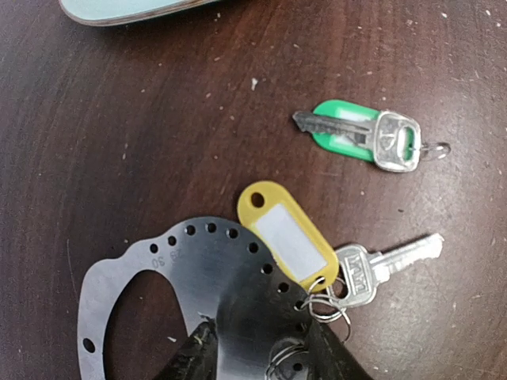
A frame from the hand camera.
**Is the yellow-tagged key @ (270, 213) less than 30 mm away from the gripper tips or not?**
No.

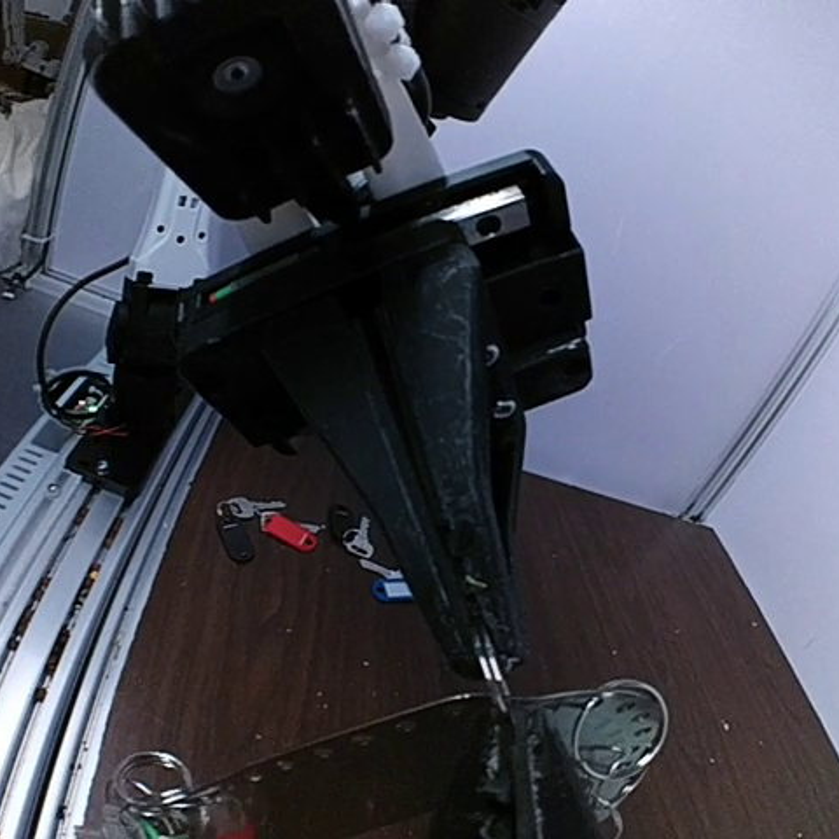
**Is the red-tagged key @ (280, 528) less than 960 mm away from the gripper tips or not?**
Yes.

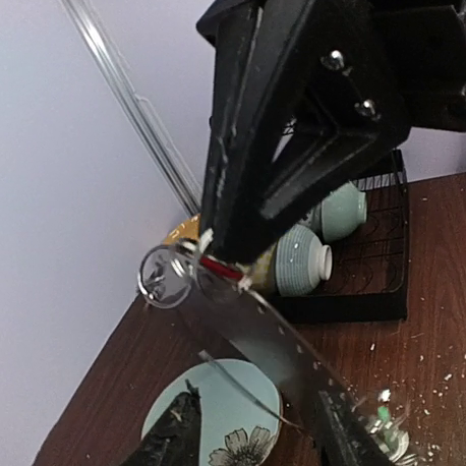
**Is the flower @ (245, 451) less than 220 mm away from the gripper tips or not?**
No.

